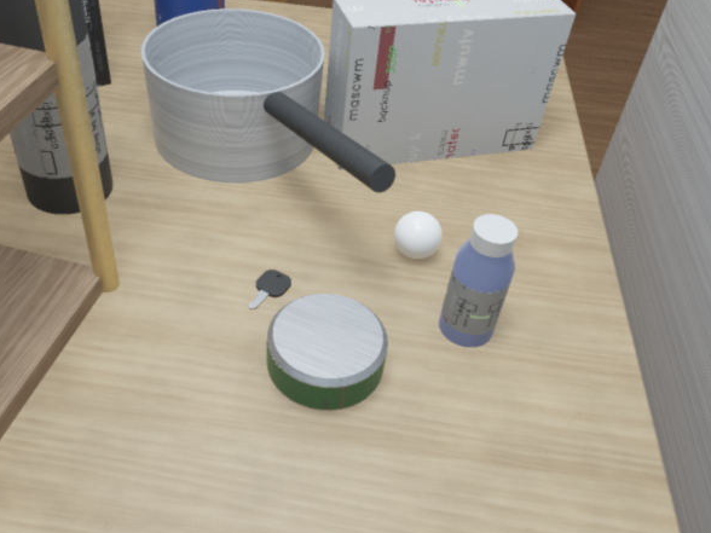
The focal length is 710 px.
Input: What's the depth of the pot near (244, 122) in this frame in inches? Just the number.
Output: 24.4
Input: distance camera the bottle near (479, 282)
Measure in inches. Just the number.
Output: 19.8
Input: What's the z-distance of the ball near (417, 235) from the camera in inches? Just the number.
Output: 23.1
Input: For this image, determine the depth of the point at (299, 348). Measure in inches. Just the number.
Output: 19.2
